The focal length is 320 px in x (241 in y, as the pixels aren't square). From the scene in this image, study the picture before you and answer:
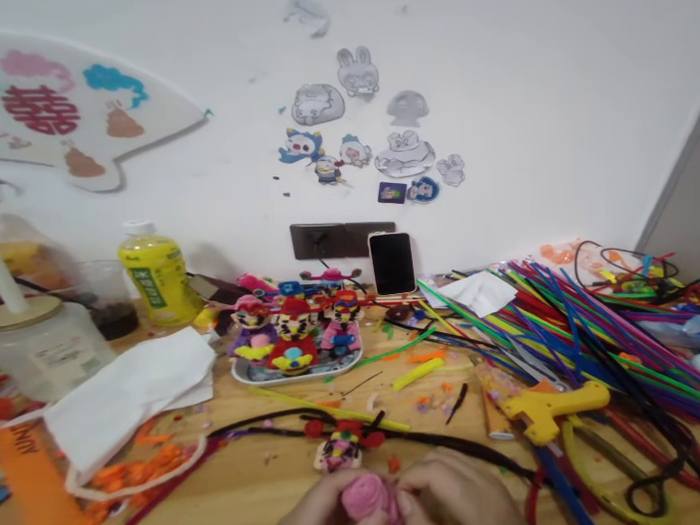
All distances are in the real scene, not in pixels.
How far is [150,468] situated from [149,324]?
10.84 inches

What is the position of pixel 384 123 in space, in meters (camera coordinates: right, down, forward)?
(0.048, -0.265, 0.428)

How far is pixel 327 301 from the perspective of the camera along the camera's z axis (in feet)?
1.249

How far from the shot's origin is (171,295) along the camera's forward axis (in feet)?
1.699

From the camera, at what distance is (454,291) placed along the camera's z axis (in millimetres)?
505

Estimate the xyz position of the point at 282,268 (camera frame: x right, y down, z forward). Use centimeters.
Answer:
(-11.0, 1.0, 58.7)

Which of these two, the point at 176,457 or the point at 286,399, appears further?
the point at 286,399

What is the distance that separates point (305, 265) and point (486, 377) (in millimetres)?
363

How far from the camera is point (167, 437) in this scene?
1.222 feet

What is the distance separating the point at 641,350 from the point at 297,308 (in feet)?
1.386

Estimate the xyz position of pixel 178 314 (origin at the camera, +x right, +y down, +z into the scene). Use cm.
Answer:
(-24.0, 9.5, 53.9)

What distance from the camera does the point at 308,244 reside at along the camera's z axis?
1.827ft

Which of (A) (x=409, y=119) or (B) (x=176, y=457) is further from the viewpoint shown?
(A) (x=409, y=119)

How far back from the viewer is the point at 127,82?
407mm

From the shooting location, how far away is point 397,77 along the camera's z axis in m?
0.391

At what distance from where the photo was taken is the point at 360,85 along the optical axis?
0.397 metres

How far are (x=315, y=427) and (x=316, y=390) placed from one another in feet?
0.205

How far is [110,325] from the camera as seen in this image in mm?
528

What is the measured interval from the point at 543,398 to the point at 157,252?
50.8 centimetres

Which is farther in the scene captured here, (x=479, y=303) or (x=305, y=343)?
(x=479, y=303)

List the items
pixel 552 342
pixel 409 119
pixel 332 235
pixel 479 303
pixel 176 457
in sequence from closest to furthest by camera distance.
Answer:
pixel 176 457, pixel 552 342, pixel 409 119, pixel 479 303, pixel 332 235

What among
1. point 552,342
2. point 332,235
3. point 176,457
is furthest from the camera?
point 332,235

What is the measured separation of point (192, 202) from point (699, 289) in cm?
80.5
